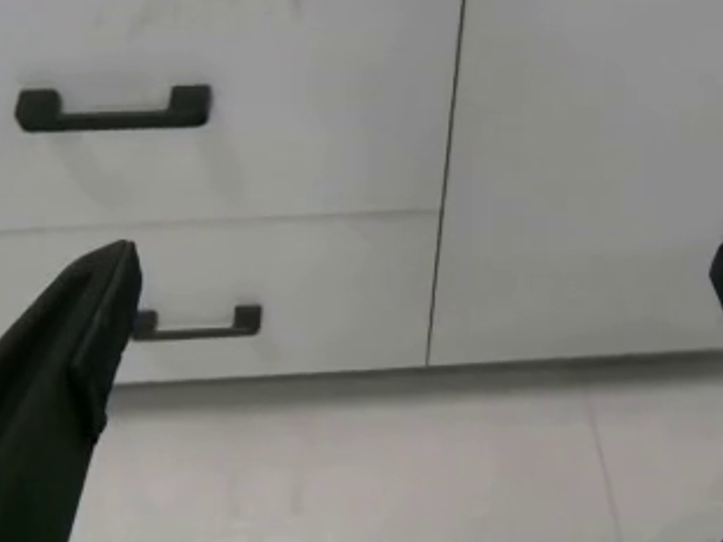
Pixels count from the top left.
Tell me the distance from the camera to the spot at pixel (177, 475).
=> 28.5 inches
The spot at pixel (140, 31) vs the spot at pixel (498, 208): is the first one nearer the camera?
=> Yes
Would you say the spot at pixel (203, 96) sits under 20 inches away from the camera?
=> Yes
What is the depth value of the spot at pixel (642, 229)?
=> 21.1 inches
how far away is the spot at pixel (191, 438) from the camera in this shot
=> 29.4 inches
